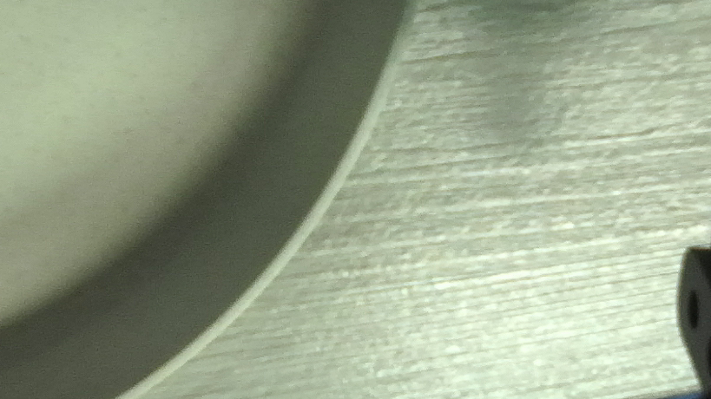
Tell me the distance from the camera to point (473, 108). 19.5 cm.
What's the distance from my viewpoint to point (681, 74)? 19.9 cm.
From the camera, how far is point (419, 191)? 20.0 cm.
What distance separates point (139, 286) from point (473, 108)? 7.7 cm.
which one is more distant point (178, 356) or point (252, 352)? Point (252, 352).
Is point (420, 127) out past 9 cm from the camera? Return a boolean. True
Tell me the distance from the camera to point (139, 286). 19.2 cm.
